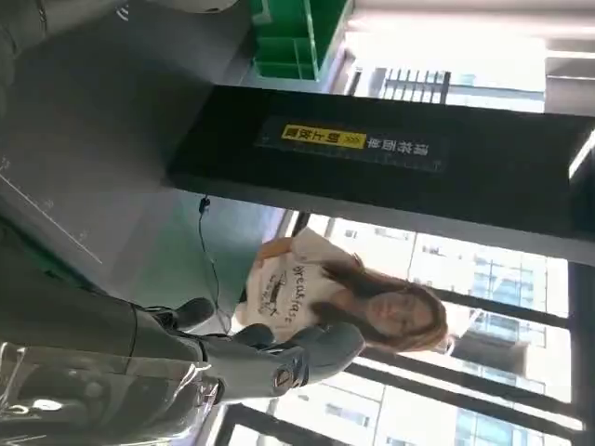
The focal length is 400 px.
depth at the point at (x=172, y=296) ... 56 cm.
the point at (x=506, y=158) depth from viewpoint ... 40 cm.
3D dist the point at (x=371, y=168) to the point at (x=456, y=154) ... 8 cm.
